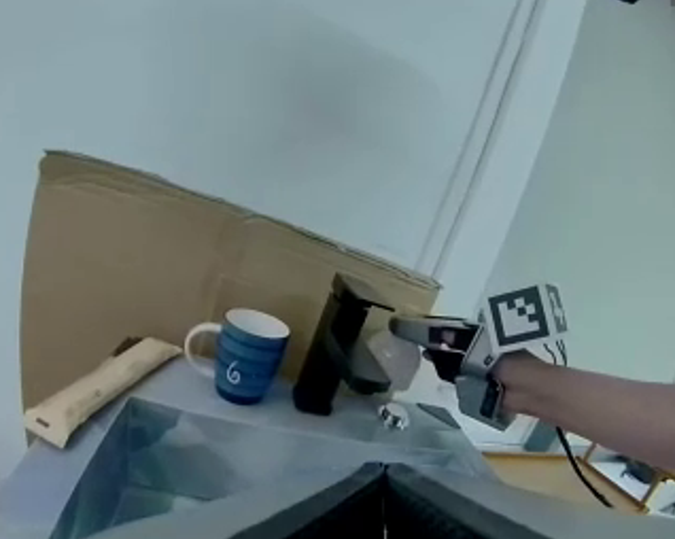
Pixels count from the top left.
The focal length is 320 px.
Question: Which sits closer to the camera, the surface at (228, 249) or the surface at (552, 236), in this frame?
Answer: the surface at (228, 249)

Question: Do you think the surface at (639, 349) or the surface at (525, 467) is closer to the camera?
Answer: the surface at (525, 467)

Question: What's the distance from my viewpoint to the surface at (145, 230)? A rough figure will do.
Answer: 40 cm

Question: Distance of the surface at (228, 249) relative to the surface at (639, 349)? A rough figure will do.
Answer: 152 cm

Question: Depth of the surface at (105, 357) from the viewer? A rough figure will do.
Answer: 41 cm

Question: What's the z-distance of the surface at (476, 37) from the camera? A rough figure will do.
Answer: 45 cm

